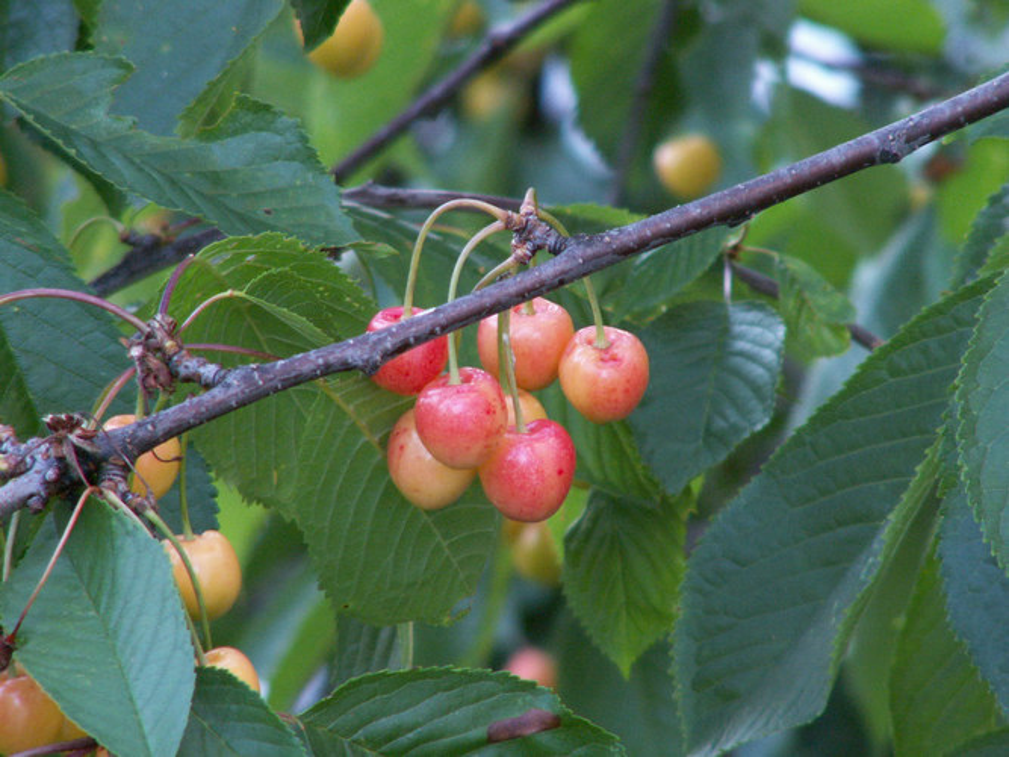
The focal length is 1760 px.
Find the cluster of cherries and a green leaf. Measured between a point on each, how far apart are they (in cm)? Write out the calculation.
Cluster of cherries: pixel (501, 418), depth ≈ 35.0 cm
Green leaf: pixel (330, 448), depth ≈ 38.0 cm
Offset across the image ≈ 3.8 cm
Depth offset = 38.0 − 35.0 = 3.0 cm
Straight-line distance = √(offset across the image² + depth offset²) = √(3.8² + 3.0²) = 4.8 cm
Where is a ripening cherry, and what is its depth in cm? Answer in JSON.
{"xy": [422, 468], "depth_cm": 36.2}
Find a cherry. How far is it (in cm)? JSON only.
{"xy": [462, 418], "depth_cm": 34.3}
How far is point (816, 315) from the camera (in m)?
0.45
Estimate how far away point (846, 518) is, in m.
0.38
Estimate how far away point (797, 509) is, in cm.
38.9
